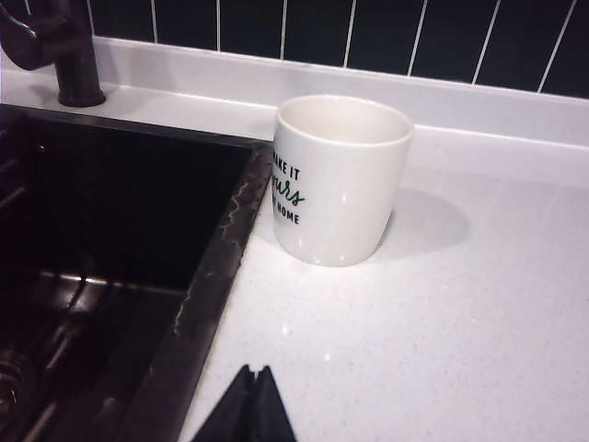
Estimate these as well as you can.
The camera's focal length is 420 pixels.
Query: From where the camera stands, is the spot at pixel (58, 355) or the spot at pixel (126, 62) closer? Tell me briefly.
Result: Going with the spot at pixel (58, 355).
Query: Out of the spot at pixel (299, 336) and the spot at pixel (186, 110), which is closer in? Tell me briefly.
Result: The spot at pixel (299, 336) is the nearer one.
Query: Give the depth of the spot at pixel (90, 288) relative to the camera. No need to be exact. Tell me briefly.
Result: About 0.51 meters.
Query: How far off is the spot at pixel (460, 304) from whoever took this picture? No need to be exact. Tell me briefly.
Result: The depth is 0.26 meters.
